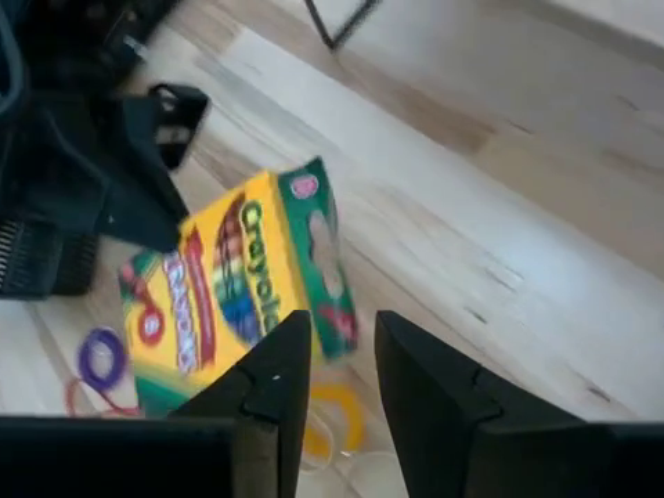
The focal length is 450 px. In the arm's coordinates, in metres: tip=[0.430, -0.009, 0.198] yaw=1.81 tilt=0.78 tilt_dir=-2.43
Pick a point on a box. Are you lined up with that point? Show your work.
Box: pixel (233, 282)
Where the gripper would land if it went straight down: (450, 373)
Error right in the picture ≈ -0.050 m
Error up in the picture ≈ 0.023 m
Picture right, in the arm's axes = (cos(yaw), sin(yaw)) = (cos(1.81), sin(1.81)) = (-0.237, 0.972)
Picture up, in the arm's axes = (-sin(yaw), cos(yaw)) = (-0.972, -0.237)
Move = error right · picture right + error up · picture up = -0.050 · (-0.237, 0.972) + 0.023 · (-0.972, -0.237) = (-0.011, -0.054) m
New position = tip + move = (0.430, -0.009) + (-0.011, -0.054) = (0.419, -0.063) m
Distance to move = √((-0.011)² + (-0.054)²) = 0.055 m
Lined up (within 0.02 m)? 0.055 ≥ 0.02, so no
